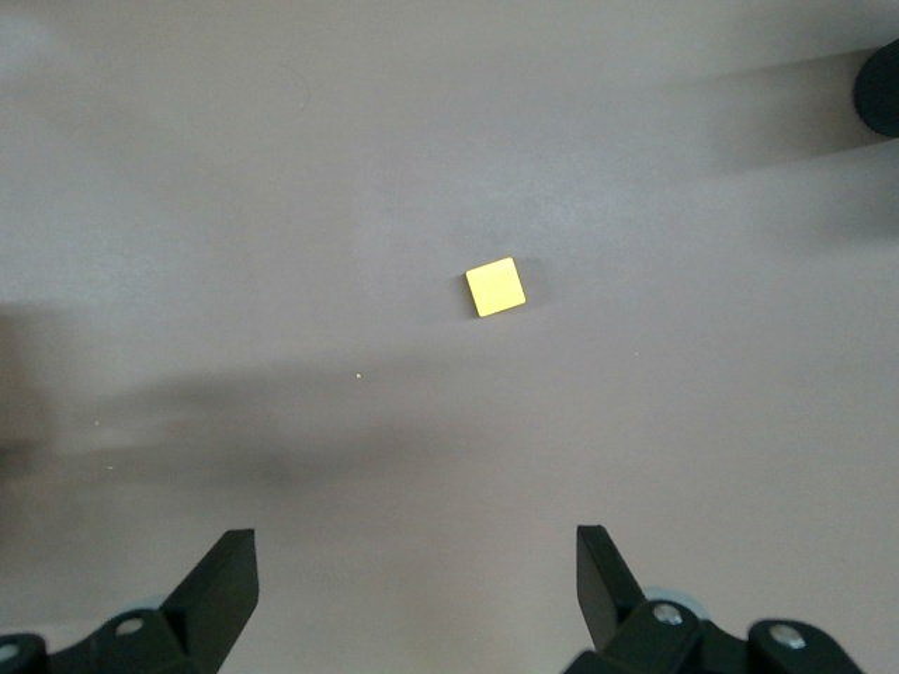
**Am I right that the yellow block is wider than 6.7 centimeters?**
No

